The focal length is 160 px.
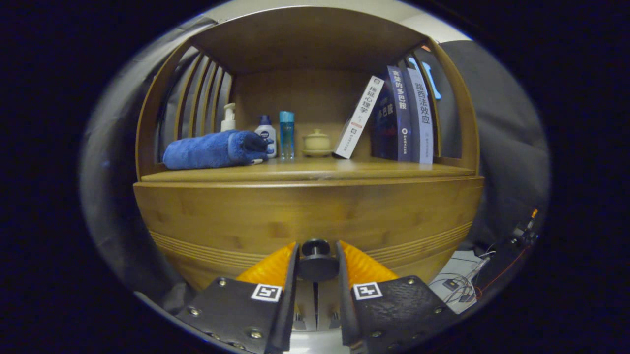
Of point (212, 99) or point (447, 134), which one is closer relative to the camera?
point (212, 99)

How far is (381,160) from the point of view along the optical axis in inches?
13.12

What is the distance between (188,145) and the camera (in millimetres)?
181

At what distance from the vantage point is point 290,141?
1.315 ft

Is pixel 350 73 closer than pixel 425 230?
No

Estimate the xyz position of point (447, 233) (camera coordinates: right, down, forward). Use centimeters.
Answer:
(18.4, 8.3, 16.6)

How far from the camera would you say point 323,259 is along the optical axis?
108mm

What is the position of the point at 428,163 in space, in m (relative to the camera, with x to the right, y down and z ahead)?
(0.211, -0.043, 0.258)

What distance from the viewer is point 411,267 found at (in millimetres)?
169

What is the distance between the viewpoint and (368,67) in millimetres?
388

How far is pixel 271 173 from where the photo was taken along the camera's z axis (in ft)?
0.485

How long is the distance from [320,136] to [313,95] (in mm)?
207

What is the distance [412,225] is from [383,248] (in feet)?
0.145

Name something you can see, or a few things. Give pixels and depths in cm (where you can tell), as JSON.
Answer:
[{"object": "small white bottle", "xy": [266, 135]}, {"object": "countertop", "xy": [315, 171], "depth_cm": 15.4}, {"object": "cream lidded pot", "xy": [316, 142], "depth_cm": 37.8}, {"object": "round black knob", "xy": [316, 260], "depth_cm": 10.8}, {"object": "blue bottle", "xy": [287, 133], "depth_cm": 38.9}, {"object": "rolled blue towel", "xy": [211, 149], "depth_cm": 18.4}]

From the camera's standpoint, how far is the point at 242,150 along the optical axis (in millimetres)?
209

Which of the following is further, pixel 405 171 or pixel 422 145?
pixel 422 145

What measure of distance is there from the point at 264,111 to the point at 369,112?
0.324 m

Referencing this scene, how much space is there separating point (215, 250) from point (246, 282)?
110 millimetres
